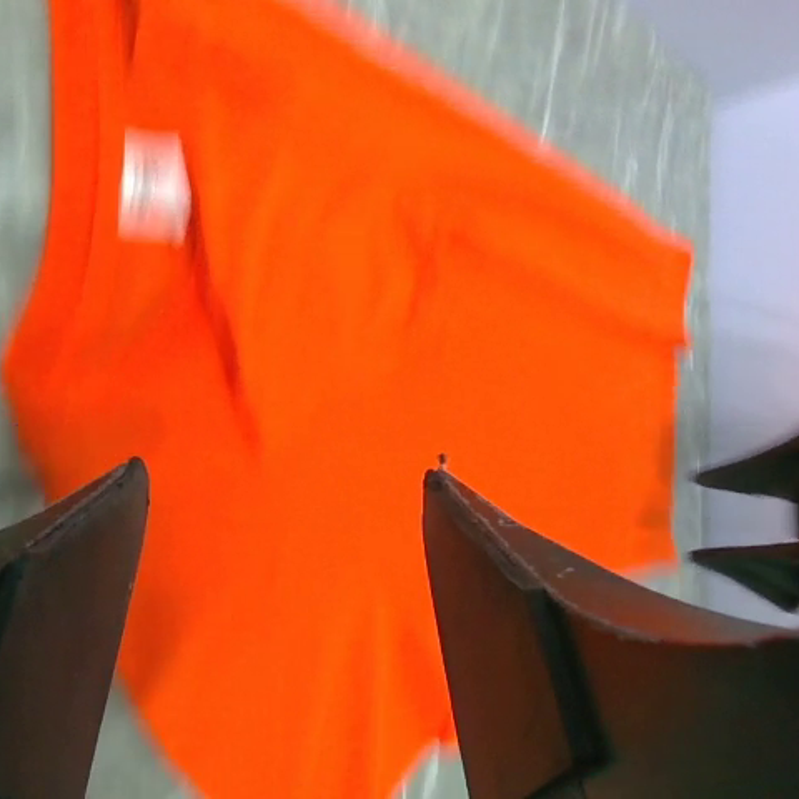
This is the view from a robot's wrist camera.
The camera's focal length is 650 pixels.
* **3D dist the white neck label at <153, 190> to the orange-red t-shirt at <395, 287>:** 15 centimetres.
* **the white neck label overall length:** 4 centimetres.
* **front-most of the orange-red t-shirt, the white neck label:** The white neck label.
* **the white neck label - width:** 3 centimetres.
